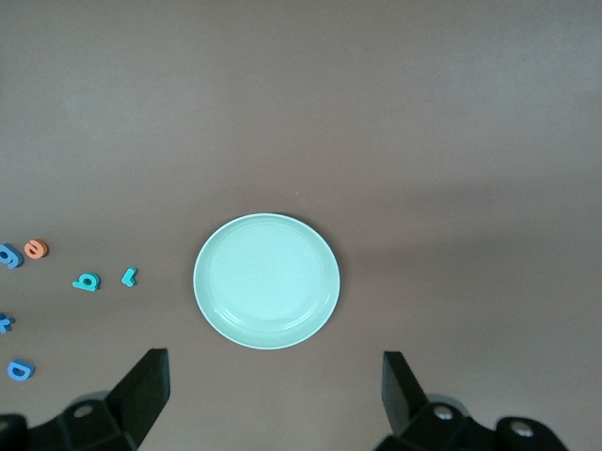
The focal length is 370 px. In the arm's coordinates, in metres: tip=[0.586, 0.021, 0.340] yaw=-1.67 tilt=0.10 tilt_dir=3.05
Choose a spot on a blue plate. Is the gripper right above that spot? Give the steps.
Blue plate: at (266, 276)
Going straight down, the gripper lands at: (292, 220)
Offset right in the picture ≈ -0.038 m
Offset up in the picture ≈ -0.084 m
Picture right, in the arm's axes = (cos(yaw), sin(yaw)) = (cos(-1.67), sin(-1.67)) = (-0.099, -0.995)
Picture up, in the arm's axes = (-sin(yaw), cos(yaw)) = (0.995, -0.099)
Move = offset right × picture right + offset up × picture up = -0.038 × (-0.099, -0.995) + (-0.084) × (0.995, -0.099) = (-0.080, 0.046) m
Goal = tip + move = (0.586, 0.021) + (-0.080, 0.046) = (0.506, 0.067) m
Length of the move = √((-0.080)² + 0.046²) = 0.092 m
Lined up (within 0.02 m)? 0.092 ≥ 0.02, so no
